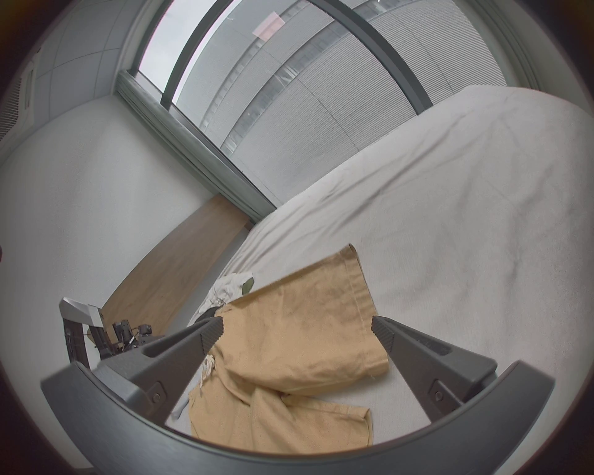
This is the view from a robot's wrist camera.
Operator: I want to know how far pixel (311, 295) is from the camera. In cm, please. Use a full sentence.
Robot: Pixel (311, 295) sits 29.4 cm from the camera.
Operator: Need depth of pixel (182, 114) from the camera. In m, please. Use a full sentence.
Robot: Pixel (182, 114) sits 1.085 m from the camera.
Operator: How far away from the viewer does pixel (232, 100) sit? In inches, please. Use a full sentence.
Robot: In this image, the depth of pixel (232, 100) is roughly 37.3 in.
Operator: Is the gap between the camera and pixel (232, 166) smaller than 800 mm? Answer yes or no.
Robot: no
